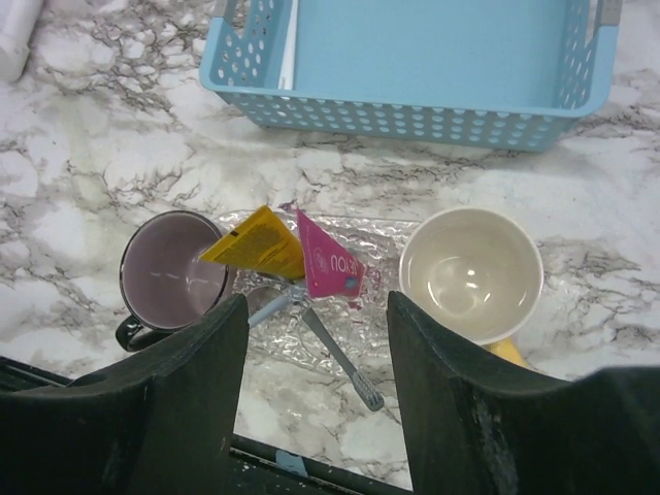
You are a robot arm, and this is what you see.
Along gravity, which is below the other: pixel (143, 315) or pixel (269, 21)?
Pixel (269, 21)
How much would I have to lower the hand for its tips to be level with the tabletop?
203 mm
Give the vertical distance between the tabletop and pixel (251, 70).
26 mm
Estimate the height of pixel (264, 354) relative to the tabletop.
0 mm
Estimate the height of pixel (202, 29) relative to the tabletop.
0 mm
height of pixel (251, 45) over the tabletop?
35 mm
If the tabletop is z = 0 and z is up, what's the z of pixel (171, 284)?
36 mm
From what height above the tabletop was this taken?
348 mm
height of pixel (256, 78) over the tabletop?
15 mm
